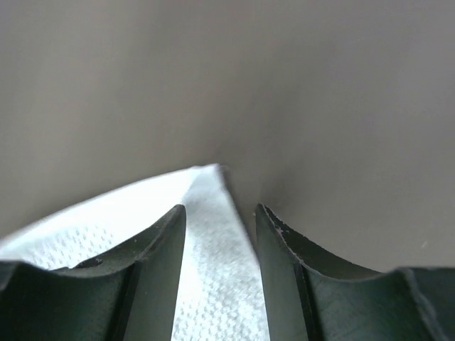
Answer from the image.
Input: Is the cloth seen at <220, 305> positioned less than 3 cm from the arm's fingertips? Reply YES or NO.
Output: NO
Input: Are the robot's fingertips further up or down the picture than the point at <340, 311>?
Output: up
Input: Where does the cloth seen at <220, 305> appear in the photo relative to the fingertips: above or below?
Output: below
